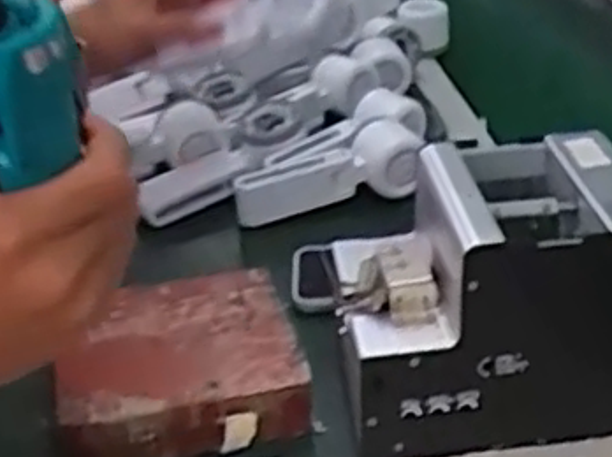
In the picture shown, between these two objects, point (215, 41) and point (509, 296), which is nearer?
point (509, 296)

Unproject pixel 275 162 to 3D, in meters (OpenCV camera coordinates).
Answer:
(-0.024, -0.053, 0.825)

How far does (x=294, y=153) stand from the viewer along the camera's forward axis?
841 millimetres

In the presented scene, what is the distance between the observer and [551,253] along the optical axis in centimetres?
54.4

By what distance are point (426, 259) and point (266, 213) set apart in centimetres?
22.6

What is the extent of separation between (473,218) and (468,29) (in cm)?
103.2

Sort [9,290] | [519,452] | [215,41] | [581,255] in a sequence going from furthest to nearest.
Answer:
[215,41], [519,452], [581,255], [9,290]

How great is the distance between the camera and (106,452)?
23.89 inches

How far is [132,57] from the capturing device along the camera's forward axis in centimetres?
79.5

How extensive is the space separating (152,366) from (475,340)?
7.70 inches

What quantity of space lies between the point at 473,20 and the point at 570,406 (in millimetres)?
1100

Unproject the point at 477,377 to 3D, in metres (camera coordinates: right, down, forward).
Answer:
(0.096, 0.083, 0.578)

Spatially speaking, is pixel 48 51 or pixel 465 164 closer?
pixel 48 51

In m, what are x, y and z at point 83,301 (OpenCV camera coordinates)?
(-0.093, 0.030, 0.441)

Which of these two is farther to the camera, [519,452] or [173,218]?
[173,218]

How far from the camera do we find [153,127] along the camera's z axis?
905mm

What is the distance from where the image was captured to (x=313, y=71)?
0.961 m

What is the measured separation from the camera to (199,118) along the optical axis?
0.883m

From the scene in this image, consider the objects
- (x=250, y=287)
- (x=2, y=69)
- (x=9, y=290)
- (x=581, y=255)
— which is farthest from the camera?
(x=250, y=287)

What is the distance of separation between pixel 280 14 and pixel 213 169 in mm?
149

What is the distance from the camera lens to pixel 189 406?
60.3cm

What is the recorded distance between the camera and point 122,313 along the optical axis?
2.166 ft

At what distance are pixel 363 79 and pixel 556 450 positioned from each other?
0.442 meters
